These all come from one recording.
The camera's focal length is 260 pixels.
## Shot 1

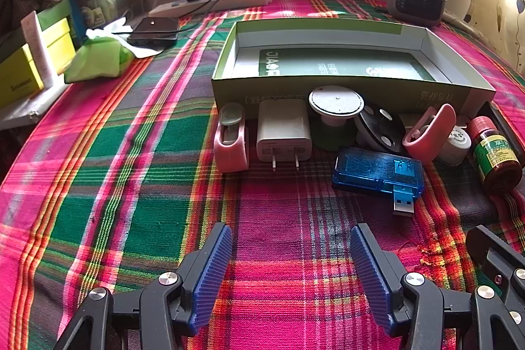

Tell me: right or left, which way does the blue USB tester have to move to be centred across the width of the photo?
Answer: Left
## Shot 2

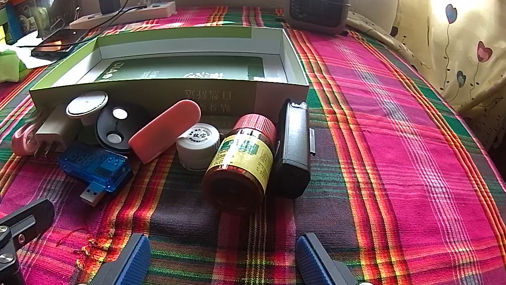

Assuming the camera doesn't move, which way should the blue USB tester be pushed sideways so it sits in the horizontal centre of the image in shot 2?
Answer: Right
